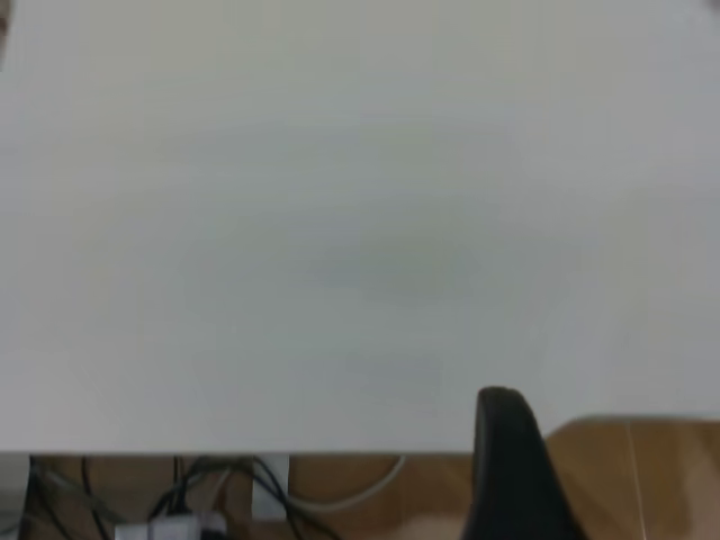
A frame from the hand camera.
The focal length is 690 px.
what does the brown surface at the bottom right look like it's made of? wood, or something wood-look
Estimate, in the real 3D scene, the distance from the point at (68, 258) to the point at (42, 57). 185 mm
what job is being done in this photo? it's not clear from this view, since the gripper doesn't seem to be holding anything.
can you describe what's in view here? a big, plain pale surface fills most of the picture and looks a bit blurry. below its edge there's a brown area with a tangle of dark and light cables at the lower left. a dark finger-like shape, probably part of the gripper, pokes up from the bottom right of centre.
From the point at (641, 471), how far is the point at (394, 52)? 948 mm
What is the depth value of the point at (70, 59)? 566 mm
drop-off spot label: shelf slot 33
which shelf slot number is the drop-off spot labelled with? the drop-off spot is labelled shelf slot 33.
I want to know how far the point at (641, 471) is from the camera. 1210 mm
